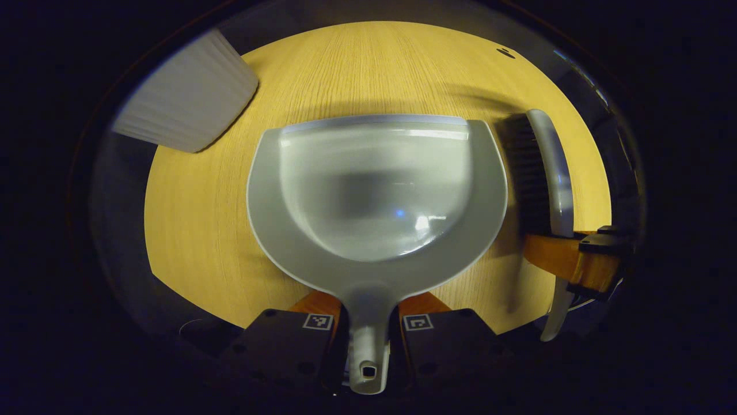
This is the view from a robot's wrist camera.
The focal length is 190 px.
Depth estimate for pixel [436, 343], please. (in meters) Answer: 0.052 meters
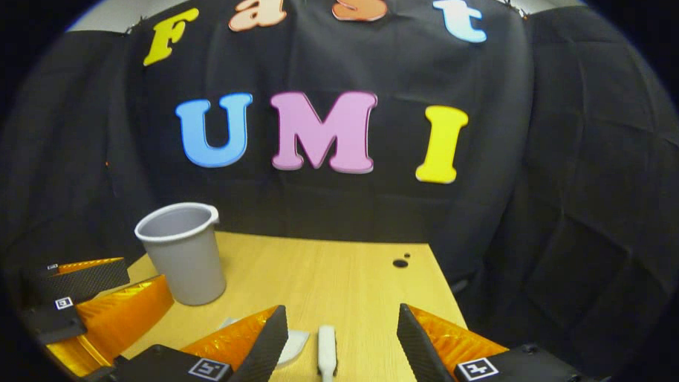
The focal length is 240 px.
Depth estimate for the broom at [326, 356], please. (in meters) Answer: 0.356 meters
